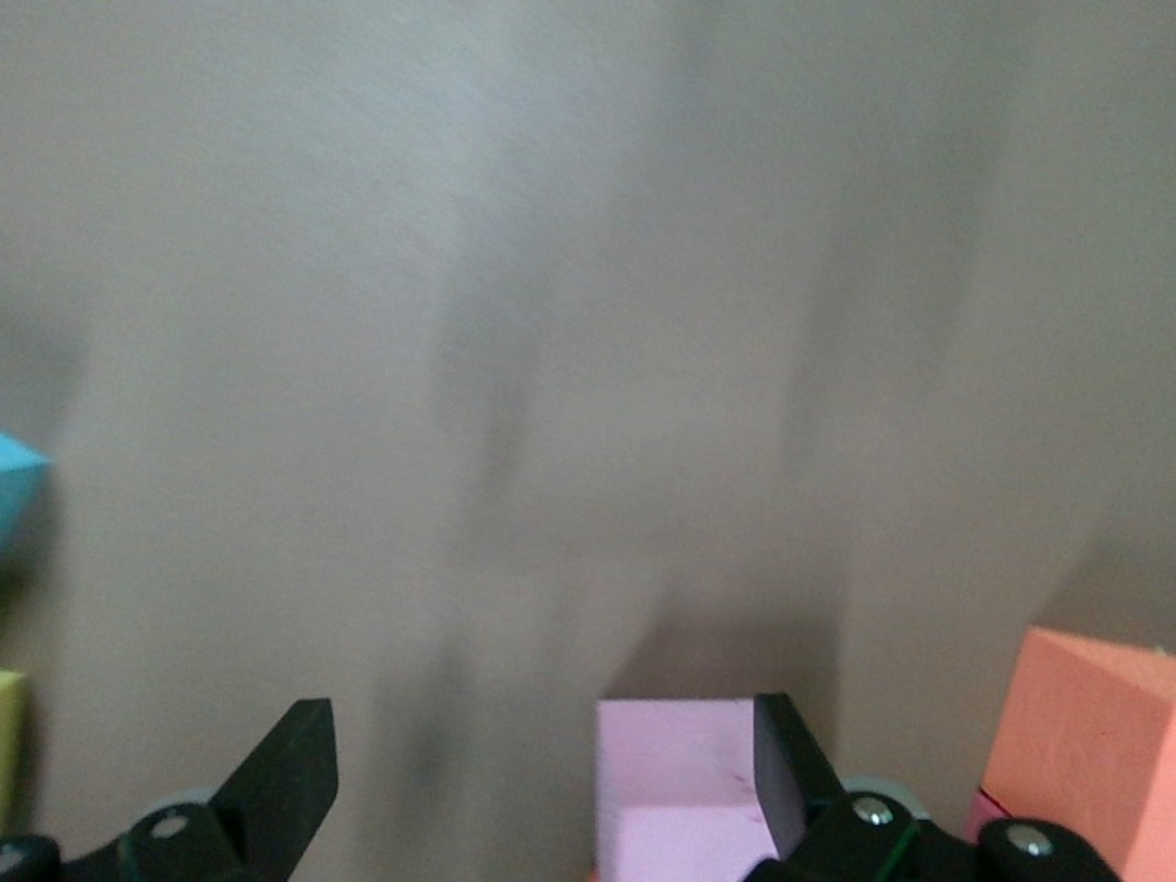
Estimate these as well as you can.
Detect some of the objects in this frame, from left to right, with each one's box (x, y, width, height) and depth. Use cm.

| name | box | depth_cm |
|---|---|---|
| blue block | [0, 434, 50, 114] | 21.3 |
| pink block | [597, 698, 178, 184] | 18.2 |
| orange block | [983, 628, 193, 254] | 21.5 |

